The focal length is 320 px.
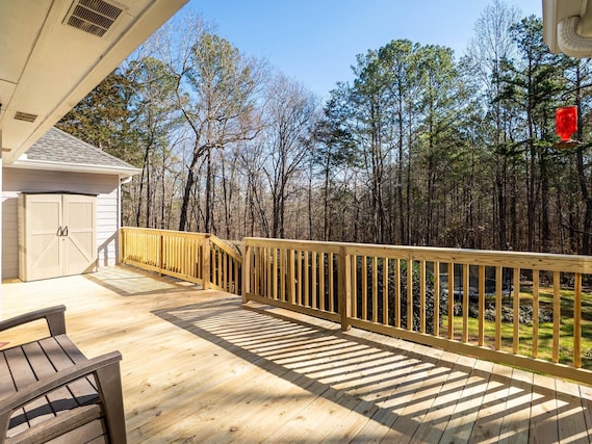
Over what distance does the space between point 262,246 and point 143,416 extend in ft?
8.66

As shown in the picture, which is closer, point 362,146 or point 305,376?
point 305,376

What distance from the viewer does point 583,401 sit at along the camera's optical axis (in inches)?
83.5

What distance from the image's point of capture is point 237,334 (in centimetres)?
359

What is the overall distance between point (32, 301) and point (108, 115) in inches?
418

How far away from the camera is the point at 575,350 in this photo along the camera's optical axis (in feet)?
7.51

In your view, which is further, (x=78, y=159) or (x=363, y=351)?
(x=78, y=159)

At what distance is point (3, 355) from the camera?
2.09 m

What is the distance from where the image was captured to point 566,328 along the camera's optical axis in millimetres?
6887

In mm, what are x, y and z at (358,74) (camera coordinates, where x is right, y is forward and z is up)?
(2925, 14766, 6882)

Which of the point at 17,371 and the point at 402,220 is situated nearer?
the point at 17,371

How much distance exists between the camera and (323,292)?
372 centimetres

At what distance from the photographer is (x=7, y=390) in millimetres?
1654

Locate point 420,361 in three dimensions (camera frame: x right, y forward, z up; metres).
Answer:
(1.12, 2.82, -1.25)

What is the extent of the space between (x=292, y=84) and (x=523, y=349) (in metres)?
14.2

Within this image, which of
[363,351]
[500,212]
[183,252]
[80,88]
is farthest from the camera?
[500,212]

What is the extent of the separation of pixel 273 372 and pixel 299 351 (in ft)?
1.49

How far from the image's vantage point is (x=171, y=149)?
50.2ft

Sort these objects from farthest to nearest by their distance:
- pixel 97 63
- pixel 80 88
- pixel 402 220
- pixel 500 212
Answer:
1. pixel 402 220
2. pixel 500 212
3. pixel 80 88
4. pixel 97 63

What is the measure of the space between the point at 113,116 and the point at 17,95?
41.2ft

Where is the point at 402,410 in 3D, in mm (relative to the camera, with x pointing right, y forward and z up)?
(714, 2117, -1263)

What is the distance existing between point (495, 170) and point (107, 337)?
14708mm

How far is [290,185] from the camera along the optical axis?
55.8ft
